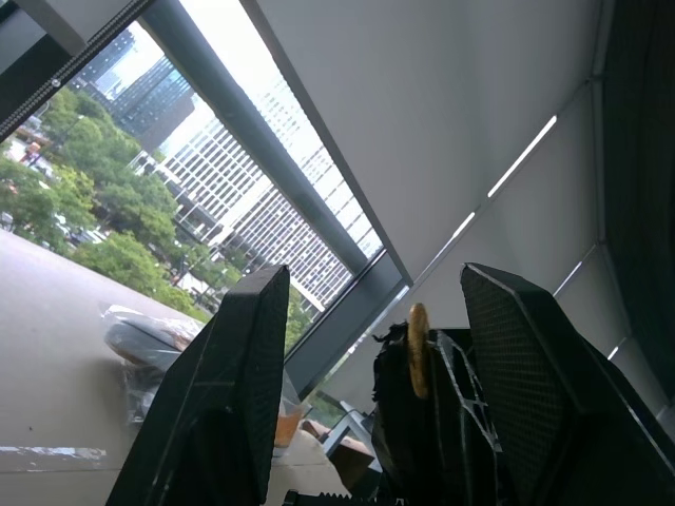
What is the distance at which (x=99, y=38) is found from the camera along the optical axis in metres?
0.744

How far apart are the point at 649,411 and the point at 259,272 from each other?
7.4cm

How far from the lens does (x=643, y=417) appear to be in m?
0.061

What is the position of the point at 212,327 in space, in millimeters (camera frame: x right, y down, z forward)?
(-21, 13, 72)

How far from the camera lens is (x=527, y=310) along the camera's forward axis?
0.073 m

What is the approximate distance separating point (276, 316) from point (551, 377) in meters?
0.051

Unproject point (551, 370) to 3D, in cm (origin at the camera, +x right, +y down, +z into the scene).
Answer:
(3.3, 1.8, 6.4)

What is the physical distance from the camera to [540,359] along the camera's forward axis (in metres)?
0.067

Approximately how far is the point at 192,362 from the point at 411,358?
6.4 centimetres

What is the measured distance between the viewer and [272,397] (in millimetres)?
79

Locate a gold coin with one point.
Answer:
(417,349)

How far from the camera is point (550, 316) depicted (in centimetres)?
7.2

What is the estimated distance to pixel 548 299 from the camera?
0.076 meters

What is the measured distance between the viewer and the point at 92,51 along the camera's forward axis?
0.743 metres
